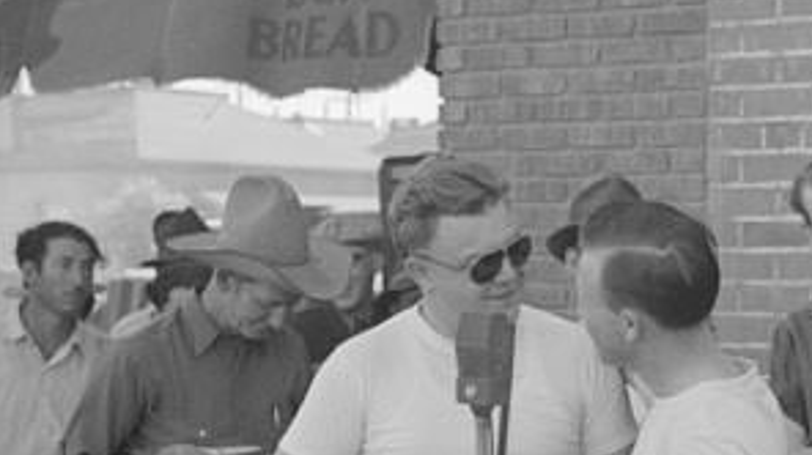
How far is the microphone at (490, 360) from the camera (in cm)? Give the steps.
Opposite edges: (486, 308), (486, 413)
Actual size parallel to the image plane: about 17.6 cm
Apparent size = 413 - 308 = 105 px
Focal length: about 2640 px
Distance = focal length * actual size / apparent size = 2640 * 17.6 / 105 = 442.5 cm
